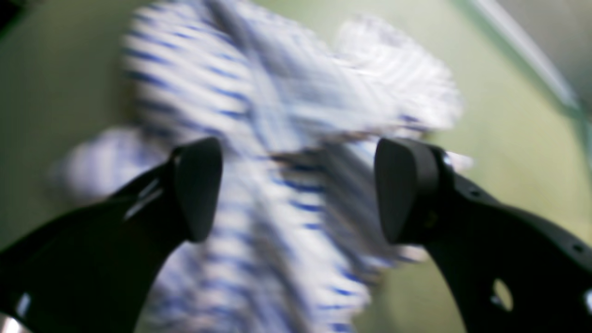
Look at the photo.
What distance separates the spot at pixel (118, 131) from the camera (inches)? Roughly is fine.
9 inches
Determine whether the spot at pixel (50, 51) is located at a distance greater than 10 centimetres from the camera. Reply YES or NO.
YES
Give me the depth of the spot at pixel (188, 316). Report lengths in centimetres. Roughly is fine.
19 centimetres
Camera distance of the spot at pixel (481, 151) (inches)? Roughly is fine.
15 inches
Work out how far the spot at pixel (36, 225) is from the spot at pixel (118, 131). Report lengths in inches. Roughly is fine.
4 inches
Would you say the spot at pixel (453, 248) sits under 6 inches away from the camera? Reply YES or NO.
YES
